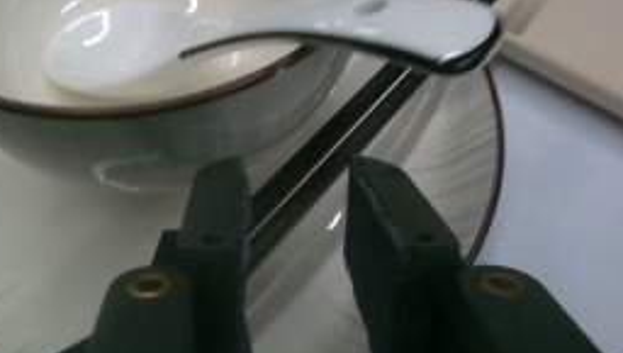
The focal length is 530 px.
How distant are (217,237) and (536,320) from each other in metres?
0.04

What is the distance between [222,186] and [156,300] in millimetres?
36

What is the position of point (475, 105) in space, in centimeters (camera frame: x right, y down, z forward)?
(4.6, -2.0, 15.7)

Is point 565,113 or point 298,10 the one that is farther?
point 565,113

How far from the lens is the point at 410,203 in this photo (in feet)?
0.29

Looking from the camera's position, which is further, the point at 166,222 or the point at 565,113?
the point at 565,113

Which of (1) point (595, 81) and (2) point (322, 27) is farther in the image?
(1) point (595, 81)

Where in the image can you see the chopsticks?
(344, 135)

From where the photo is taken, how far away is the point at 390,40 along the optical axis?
0.09m

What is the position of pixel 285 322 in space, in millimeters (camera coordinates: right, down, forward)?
(-7, 39, 141)

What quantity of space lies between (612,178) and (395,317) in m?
0.14

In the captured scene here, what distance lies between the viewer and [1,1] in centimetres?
13.8

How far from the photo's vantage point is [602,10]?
0.22 metres

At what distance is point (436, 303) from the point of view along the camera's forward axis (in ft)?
0.25

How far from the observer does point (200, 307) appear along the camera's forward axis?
7.2 centimetres

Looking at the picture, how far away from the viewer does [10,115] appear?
0.09m

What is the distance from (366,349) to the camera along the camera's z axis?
0.398 feet
